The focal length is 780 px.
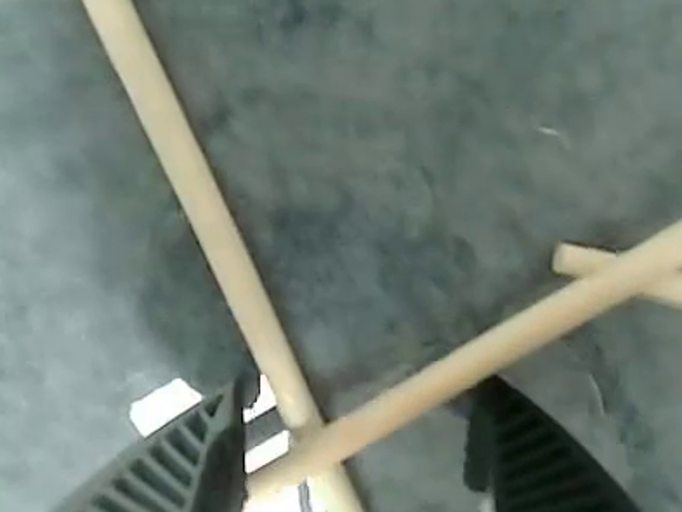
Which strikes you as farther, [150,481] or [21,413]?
[21,413]

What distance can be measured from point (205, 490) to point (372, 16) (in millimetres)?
67

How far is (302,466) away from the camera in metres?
0.13

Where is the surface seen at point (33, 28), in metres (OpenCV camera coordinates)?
(-0.042, -0.031, 0.106)

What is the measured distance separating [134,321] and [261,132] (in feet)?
0.12

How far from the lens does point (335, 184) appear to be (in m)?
0.12

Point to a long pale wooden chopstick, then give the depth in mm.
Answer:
(174,157), 112 mm

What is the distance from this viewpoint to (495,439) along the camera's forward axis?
4.18 inches

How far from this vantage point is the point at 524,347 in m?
0.12

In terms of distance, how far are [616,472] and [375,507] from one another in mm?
41

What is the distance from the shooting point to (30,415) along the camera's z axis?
0.13 metres

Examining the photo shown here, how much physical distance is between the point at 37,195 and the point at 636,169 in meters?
0.09

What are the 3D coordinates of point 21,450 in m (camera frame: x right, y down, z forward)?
(-0.053, 0.032, 0.128)

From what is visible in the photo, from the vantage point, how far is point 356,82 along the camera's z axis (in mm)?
110

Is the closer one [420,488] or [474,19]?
[474,19]

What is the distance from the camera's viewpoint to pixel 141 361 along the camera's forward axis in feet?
0.40

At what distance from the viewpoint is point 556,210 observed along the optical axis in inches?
4.61
